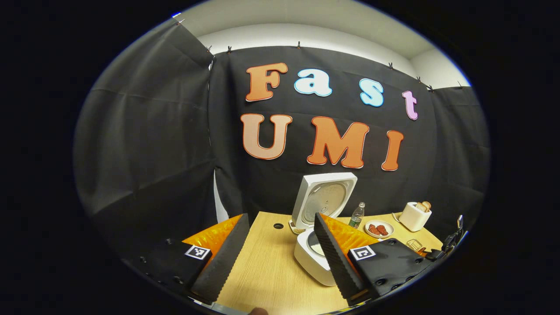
<question>depth check: the spot at (x=252, y=190) beyond the spot at (x=267, y=83)? Answer yes or no.</question>
<answer>yes</answer>
<question>Camera distance of the spot at (x=311, y=189) in centimetres? Roughly is fine.</question>
<answer>37</answer>
<question>Give me the range from the camera to the spot at (x=306, y=76). Give it in centimetres. Roughly is fine.</question>
<answer>70</answer>
<question>which one is more distant the spot at (x=273, y=231) or the spot at (x=269, y=183)</question>
<answer>spot at (x=269, y=183)</answer>
<question>In the actual world, the spot at (x=306, y=76) is how far from the spot at (x=191, y=98) in centimetres? Roughly is fine.</question>
<answer>70</answer>
